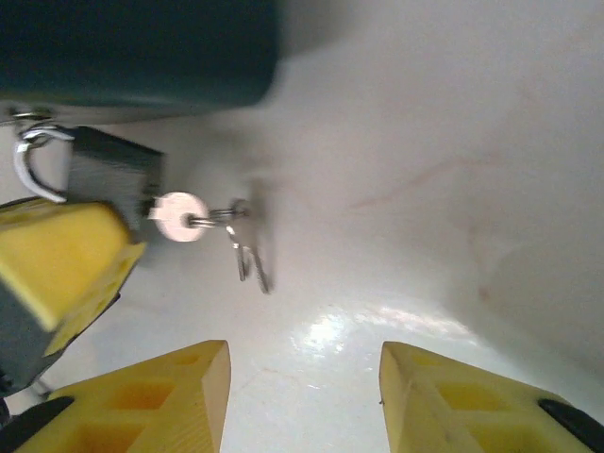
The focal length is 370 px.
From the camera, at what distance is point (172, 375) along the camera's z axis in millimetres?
73

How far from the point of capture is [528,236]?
8.7 centimetres

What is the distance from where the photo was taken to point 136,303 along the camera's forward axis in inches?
9.37

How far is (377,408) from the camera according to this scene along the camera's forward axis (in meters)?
0.13

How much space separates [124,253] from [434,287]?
0.10 metres

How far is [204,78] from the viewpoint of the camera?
87 mm

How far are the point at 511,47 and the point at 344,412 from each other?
127mm

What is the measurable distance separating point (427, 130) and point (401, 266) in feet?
0.13

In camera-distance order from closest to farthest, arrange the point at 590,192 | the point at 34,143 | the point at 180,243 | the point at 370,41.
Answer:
the point at 590,192 → the point at 370,41 → the point at 34,143 → the point at 180,243

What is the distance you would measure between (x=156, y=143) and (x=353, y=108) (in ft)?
0.37

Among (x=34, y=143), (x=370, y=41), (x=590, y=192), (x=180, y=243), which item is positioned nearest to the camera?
(x=590, y=192)

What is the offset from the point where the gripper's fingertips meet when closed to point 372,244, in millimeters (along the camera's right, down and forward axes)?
(21, -28, 21)

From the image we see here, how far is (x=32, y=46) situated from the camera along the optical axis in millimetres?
67

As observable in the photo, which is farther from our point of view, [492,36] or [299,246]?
[299,246]

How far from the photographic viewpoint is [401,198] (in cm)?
10.5

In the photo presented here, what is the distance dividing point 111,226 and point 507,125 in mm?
115

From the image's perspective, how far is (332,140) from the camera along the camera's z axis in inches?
4.57

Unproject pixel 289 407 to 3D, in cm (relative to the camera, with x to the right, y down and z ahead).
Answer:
(-0.5, 7.8, 15.9)

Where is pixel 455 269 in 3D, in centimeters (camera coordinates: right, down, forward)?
(4.2, 1.2, 9.9)

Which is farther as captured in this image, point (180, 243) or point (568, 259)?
point (180, 243)

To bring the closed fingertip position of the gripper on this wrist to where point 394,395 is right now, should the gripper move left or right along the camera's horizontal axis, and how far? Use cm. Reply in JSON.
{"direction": "right", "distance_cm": 1.9}

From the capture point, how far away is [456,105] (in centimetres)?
9.1

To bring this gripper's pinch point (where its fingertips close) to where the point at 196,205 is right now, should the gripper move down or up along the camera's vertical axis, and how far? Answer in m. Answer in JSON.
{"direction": "up", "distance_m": 0.041}

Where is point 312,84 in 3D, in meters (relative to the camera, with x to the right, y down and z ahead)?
(0.004, -0.045, 0.116)

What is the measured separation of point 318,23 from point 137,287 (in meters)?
0.19

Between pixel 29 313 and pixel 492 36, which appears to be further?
pixel 29 313

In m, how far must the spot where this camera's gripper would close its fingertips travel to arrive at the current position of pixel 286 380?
0.07
